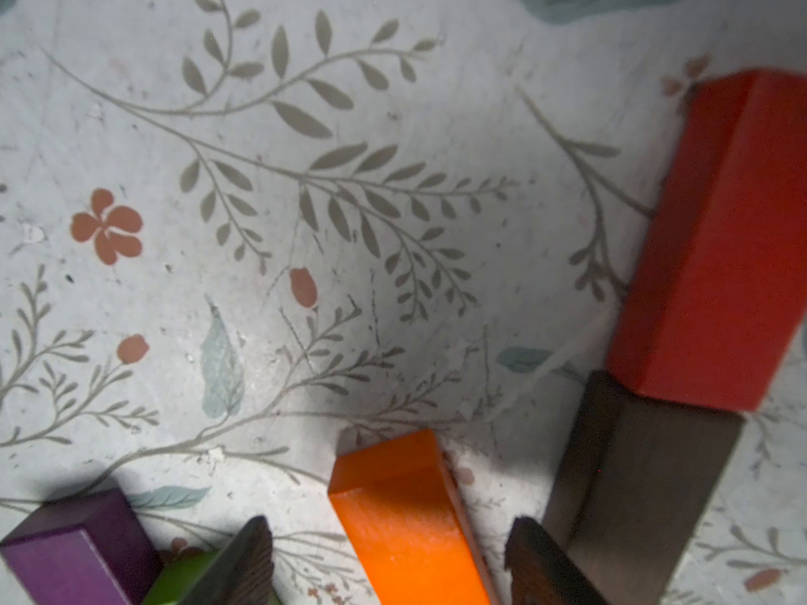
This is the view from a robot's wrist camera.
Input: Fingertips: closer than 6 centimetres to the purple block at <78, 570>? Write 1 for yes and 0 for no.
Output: 0
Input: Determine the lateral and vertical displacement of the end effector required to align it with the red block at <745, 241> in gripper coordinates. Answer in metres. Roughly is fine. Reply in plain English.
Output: To center the red block at <745, 241> on the tool axis, the gripper moves 0.07 metres right and 0.07 metres up.
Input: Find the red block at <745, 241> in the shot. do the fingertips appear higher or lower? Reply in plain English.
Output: The fingertips are lower in the shot.
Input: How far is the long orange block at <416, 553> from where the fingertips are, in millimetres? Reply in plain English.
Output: Right now, the long orange block at <416, 553> is 10 millimetres from the gripper tips.
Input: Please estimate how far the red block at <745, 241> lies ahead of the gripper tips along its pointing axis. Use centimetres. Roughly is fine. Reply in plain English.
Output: Along the tool axis, the red block at <745, 241> sits beyond the tool tip by 1 centimetre.
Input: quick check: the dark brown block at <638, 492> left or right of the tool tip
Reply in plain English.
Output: To reach the dark brown block at <638, 492>, the hand has to go right.
